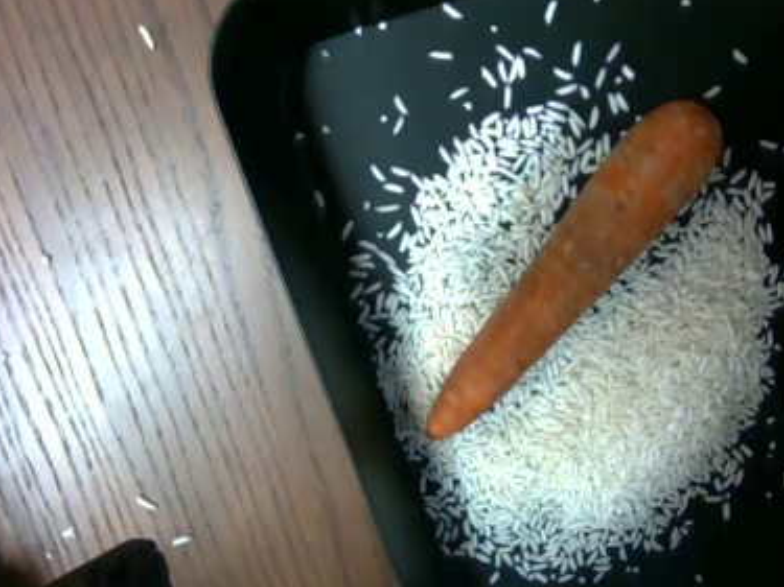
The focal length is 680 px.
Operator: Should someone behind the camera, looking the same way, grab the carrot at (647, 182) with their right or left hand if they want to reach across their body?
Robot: left
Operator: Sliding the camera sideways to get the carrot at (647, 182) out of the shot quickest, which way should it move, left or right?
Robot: left
